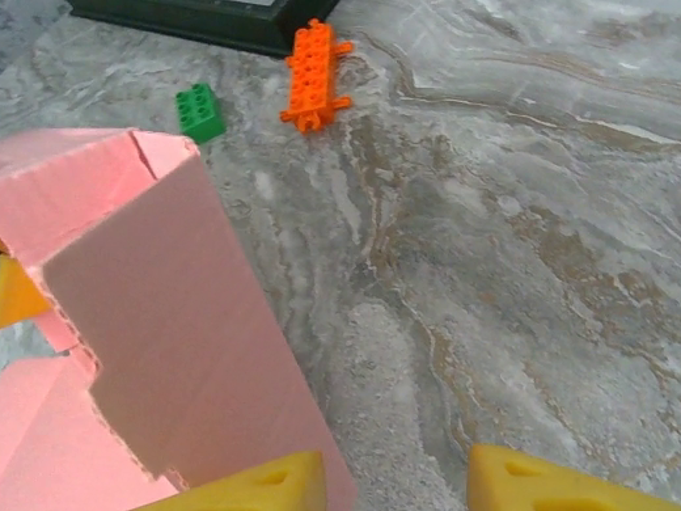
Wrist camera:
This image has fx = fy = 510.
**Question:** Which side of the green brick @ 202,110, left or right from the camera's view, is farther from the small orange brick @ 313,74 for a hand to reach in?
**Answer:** left

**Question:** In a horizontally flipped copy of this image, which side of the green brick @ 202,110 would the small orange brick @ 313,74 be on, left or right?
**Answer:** left

